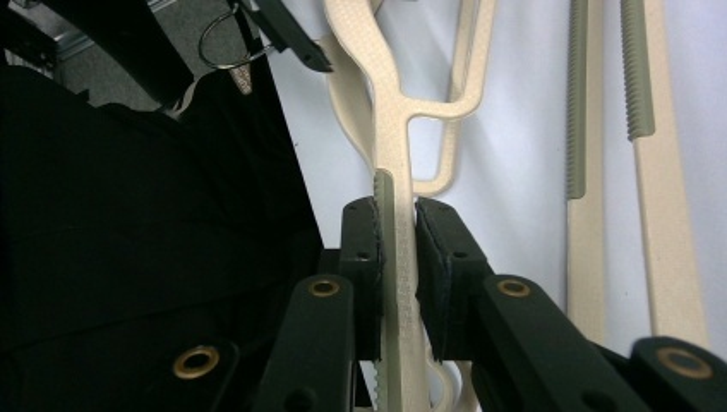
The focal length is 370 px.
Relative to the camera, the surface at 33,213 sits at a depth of 20 cm.
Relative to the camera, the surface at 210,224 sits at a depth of 25 cm.
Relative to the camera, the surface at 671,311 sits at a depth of 9 cm.
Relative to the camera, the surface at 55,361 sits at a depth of 18 cm.
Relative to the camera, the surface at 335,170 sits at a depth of 18 cm.
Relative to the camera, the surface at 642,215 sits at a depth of 9 cm.
